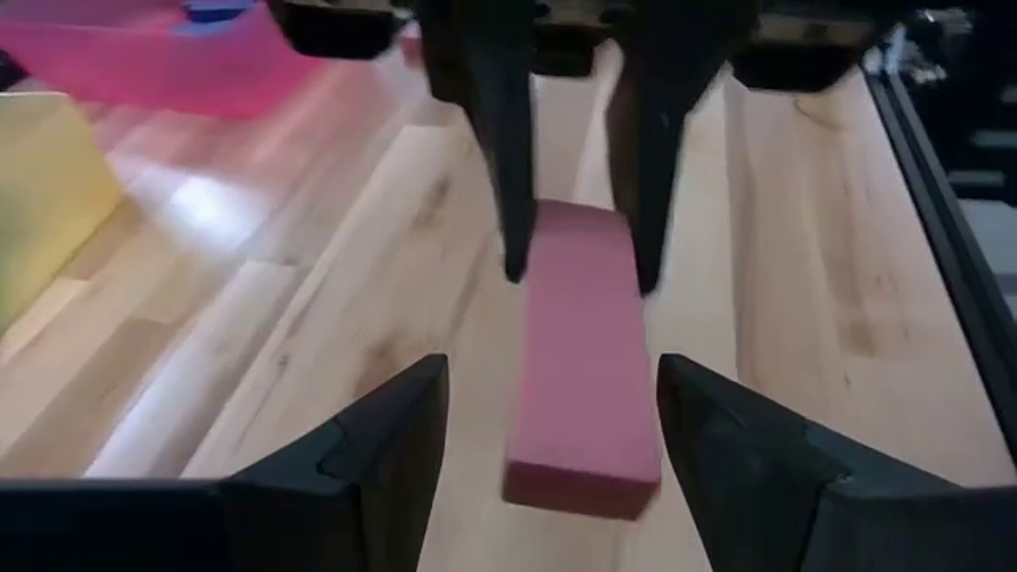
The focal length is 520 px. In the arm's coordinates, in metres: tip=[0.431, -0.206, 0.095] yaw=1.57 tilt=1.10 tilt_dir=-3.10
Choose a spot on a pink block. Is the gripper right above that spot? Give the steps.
Pink block: at (583, 442)
Where the gripper would land: (559, 380)
Offset right in the picture ~ 0.003 m
Offset up in the picture ~ -0.021 m
Picture right, in the arm's axes = (cos(yaw), sin(yaw)) = (cos(1.57), sin(1.57)) = (0.001, 1.000)
Picture up, in the arm's axes = (-sin(yaw), cos(yaw)) = (-1.000, 0.001)
Move = offset right * picture right + offset up * picture up = 0.003 * (0.001, 1.000) + (-0.021) * (-1.000, 0.001) = (0.021, 0.003) m
Goal = tip + move = (0.431, -0.206) + (0.021, 0.003) = (0.452, -0.203) m
Length of the move = sqrt(0.021**2 + 0.003**2) = 0.021 m
Lined up (within 0.02 m)? 0.021 >= 0.02, so no
